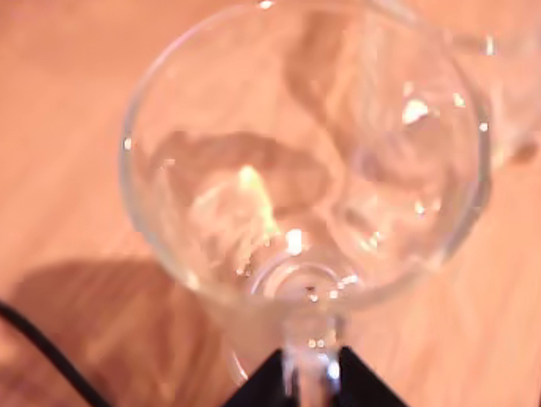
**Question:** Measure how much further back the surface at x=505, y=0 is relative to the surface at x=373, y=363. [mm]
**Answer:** 69 millimeters

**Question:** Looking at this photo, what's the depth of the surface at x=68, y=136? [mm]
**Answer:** 285 millimeters

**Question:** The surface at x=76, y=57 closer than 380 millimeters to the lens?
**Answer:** yes

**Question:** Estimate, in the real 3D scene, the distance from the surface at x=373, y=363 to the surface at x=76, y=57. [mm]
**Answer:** 175 millimeters

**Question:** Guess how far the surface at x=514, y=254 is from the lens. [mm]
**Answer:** 254 millimeters

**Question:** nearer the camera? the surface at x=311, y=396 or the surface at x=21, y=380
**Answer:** the surface at x=311, y=396

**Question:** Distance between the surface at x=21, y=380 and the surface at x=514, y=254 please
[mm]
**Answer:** 176 millimeters

